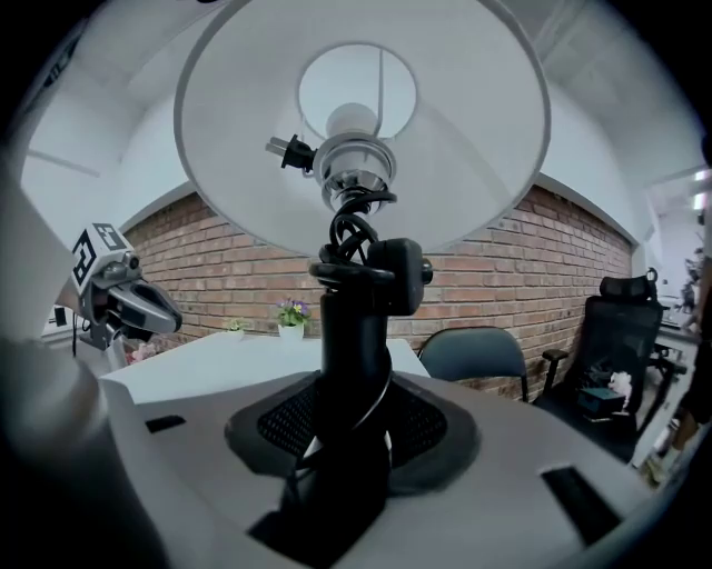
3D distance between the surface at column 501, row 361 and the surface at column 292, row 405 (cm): 72
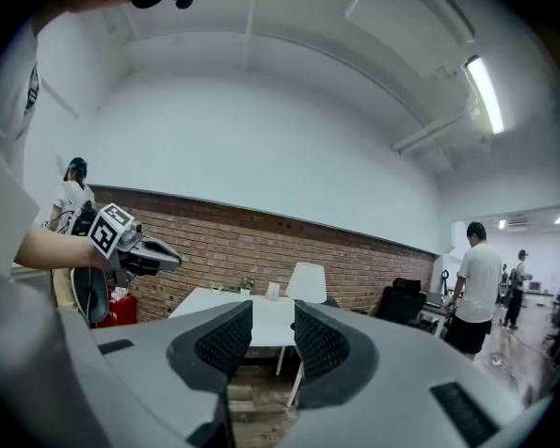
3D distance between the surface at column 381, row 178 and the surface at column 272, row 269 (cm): 159
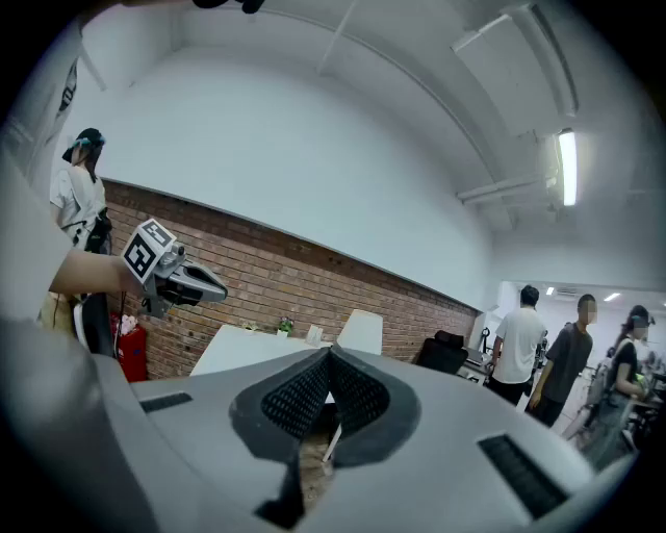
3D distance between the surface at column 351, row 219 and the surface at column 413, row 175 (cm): 92
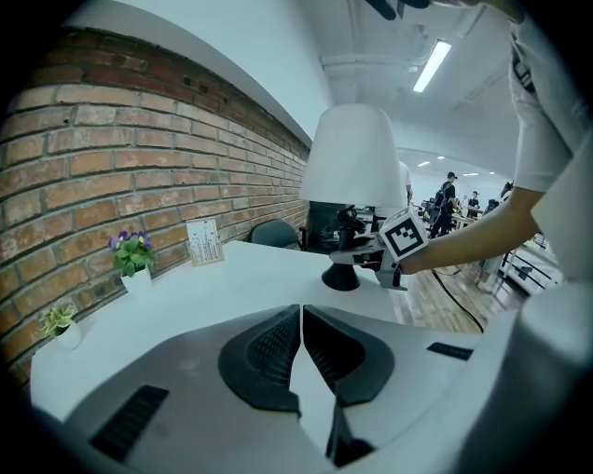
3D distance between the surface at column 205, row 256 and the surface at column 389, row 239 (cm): 49
